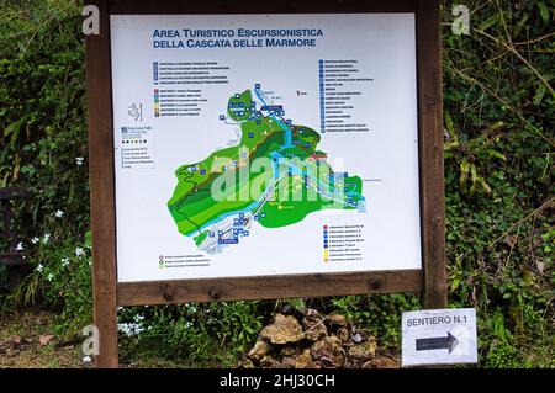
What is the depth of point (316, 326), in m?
4.824
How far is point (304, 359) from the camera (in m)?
4.566
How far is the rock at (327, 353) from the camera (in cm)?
466.4
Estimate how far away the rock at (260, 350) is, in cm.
463.3
